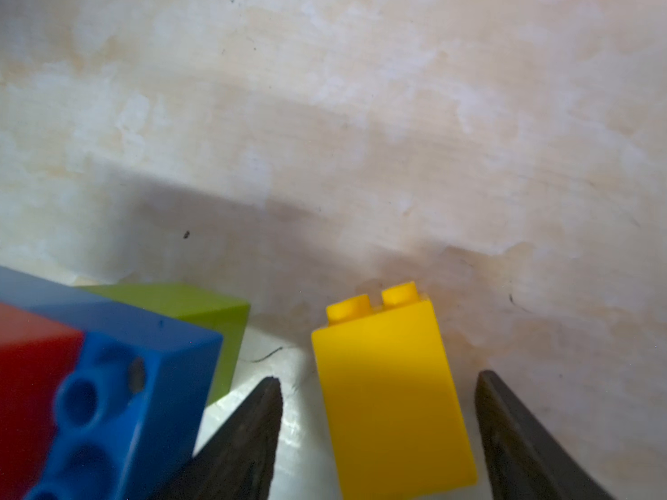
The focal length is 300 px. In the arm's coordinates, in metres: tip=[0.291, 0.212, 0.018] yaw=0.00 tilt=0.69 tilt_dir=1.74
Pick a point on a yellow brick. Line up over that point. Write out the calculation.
Yellow brick: pixel (390, 400)
Going straight down, the gripper lands at: (380, 392)
Error right in the image ≈ 0.006 m
Error up in the image ≈ 0.005 m, after correcting for the viewing angle (in raw pixels, the point is below the landing spot)
Image right, in the arm's axes = (cos(yaw), sin(yaw)) = (cos(0.00), sin(0.00)) = (1.000, 0.000)
Image up, in the arm's axes = (-sin(yaw), cos(yaw)) = (0.000, 1.000)
Move = error right × image right + error up × image up = 0.006 × (1.000, 0.000) + 0.005 × (0.000, 1.000) = (0.006, 0.005) m
Goal = tip + move = (0.291, 0.212) + (0.006, 0.005) = (0.297, 0.217) m
Length of the move = √(0.006² + 0.005²) = 0.008 m
Lined up already (within 0.02 m)? 0.008 < 0.02, so yes
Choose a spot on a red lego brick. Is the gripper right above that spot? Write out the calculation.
Red lego brick: pixel (19, 351)
Going straight down, the gripper lands at: (380, 392)
Error right in the image ≈ -0.048 m
Error up in the image ≈ 0.020 m
Image right, in the arm's axes = (cos(yaw), sin(yaw)) = (cos(0.00), sin(0.00)) = (1.000, 0.000)
Image up, in the arm's axes = (-sin(yaw), cos(yaw)) = (0.000, 1.000)
Move = error right × image right + error up × image up = -0.048 × (1.000, 0.000) + 0.020 × (0.000, 1.000) = (-0.048, 0.020) m
Goal = tip + move = (0.291, 0.212) + (-0.048, 0.020) = (0.243, 0.232) m
Length of the move = √((-0.048)² + 0.020²) = 0.052 m
Lined up (within 0.02 m)? 0.052 ≥ 0.02, so no
